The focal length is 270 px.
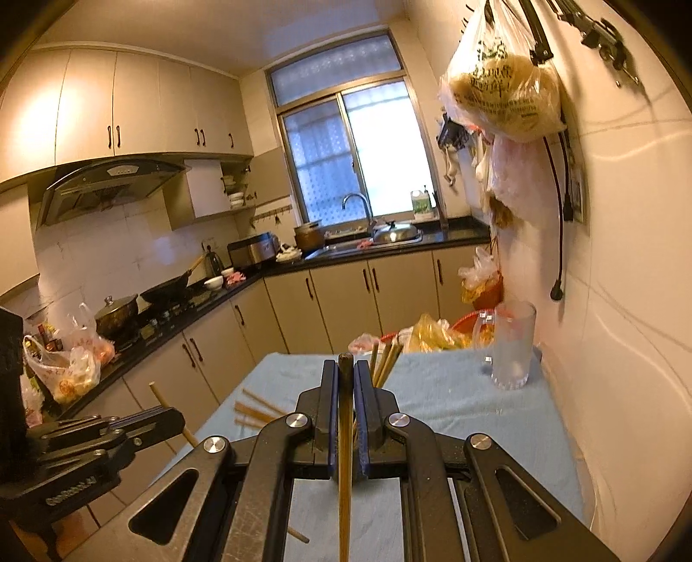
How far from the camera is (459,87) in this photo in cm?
35.1

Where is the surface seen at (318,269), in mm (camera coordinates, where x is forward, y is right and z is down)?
(1603, -138, -174)

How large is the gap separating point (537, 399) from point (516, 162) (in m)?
0.516

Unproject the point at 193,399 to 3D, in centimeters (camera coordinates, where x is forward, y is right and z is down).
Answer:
(108.1, -71.5, 49.0)

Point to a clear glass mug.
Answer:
(512, 350)

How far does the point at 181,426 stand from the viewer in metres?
0.136

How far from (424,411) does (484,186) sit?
0.758m

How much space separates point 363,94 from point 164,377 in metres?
2.312

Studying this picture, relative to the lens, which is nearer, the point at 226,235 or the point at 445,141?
the point at 445,141

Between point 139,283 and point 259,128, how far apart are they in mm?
1569

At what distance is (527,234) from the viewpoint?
27.29 inches

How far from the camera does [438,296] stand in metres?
1.446

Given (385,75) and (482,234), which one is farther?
(385,75)

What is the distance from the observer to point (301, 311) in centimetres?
176.2

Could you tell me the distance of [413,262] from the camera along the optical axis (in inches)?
55.75

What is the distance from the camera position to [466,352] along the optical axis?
0.556m

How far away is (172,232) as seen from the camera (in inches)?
62.61
